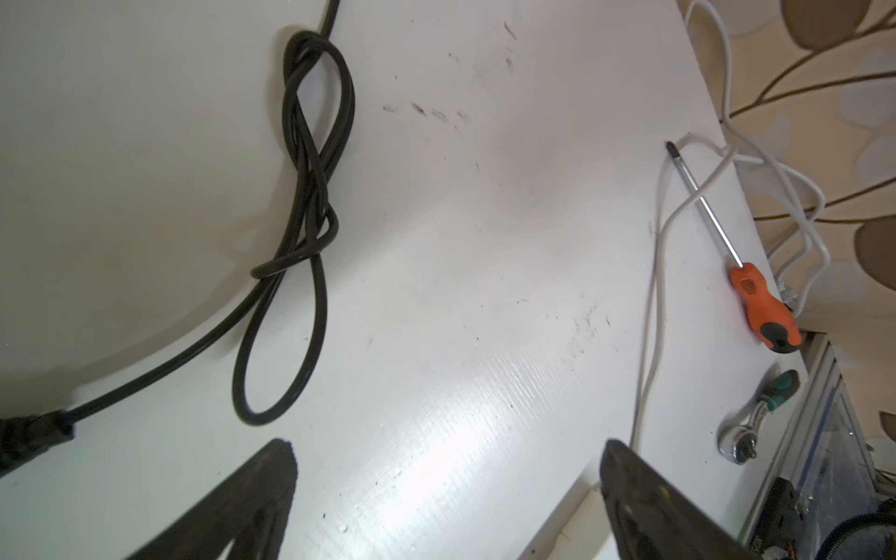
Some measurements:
distance gripper fingertips→the screwdriver at pixel column 770, row 318 (centimetres)? No need to be exact. Say it as you would aloud. Answer: forty-one centimetres
